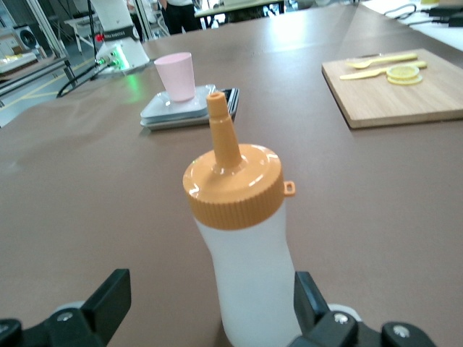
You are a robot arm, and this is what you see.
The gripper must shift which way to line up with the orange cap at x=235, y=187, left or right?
Right
